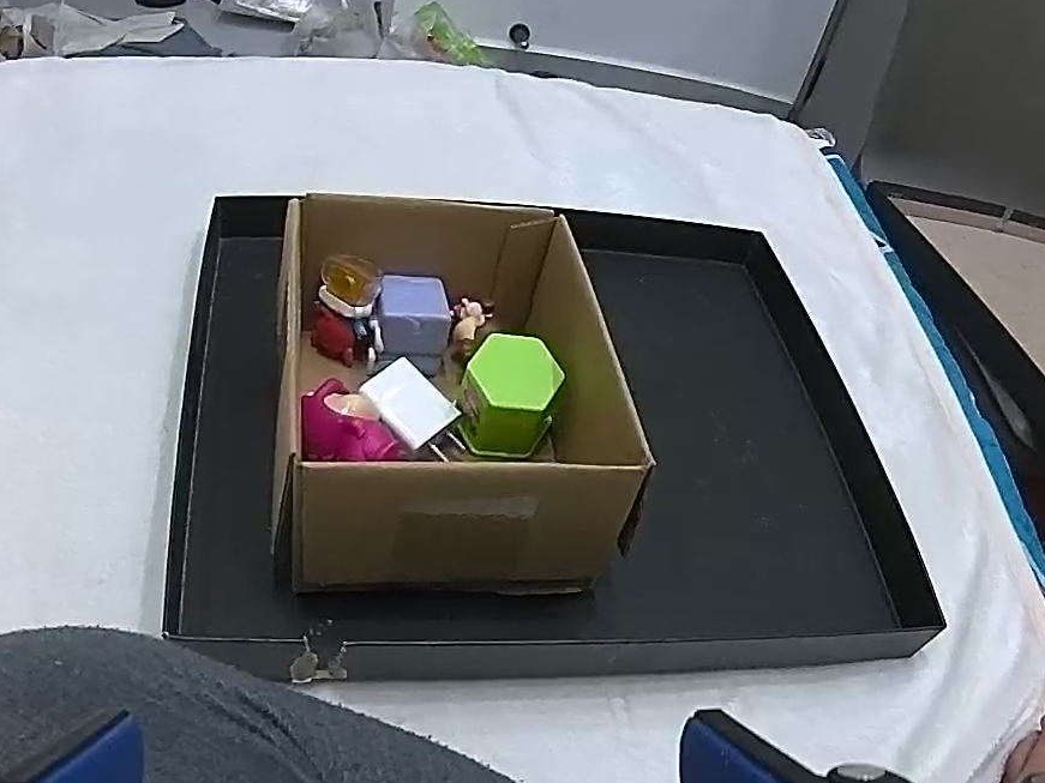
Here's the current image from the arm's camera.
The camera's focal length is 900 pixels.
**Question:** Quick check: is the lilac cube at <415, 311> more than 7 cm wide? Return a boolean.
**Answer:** false

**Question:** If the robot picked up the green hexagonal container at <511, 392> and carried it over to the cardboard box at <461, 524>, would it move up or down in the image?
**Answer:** down

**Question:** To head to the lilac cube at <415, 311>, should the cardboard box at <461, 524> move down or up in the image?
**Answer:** up

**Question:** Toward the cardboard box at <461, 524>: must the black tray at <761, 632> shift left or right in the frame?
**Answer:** left

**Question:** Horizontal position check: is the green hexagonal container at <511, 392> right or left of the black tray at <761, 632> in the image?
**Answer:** left

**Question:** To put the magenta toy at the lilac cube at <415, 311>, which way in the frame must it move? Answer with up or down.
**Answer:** up

